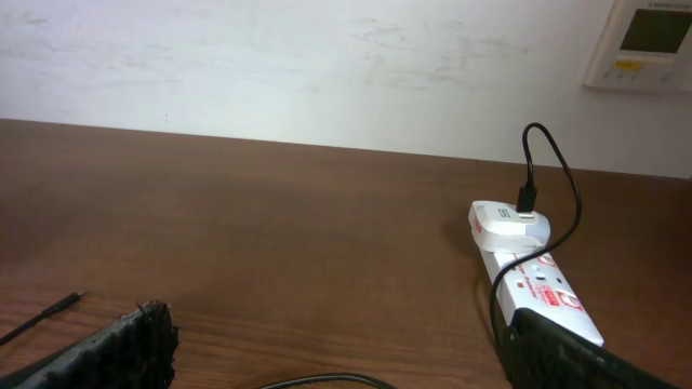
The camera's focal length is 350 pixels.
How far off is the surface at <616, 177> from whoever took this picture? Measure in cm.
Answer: 59.6 cm
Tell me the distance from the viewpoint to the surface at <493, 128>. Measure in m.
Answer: 0.592 m
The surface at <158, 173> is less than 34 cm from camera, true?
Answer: no
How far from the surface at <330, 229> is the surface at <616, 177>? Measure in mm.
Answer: 522 mm
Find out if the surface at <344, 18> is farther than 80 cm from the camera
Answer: no
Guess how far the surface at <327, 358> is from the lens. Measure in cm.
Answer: 27.0 cm
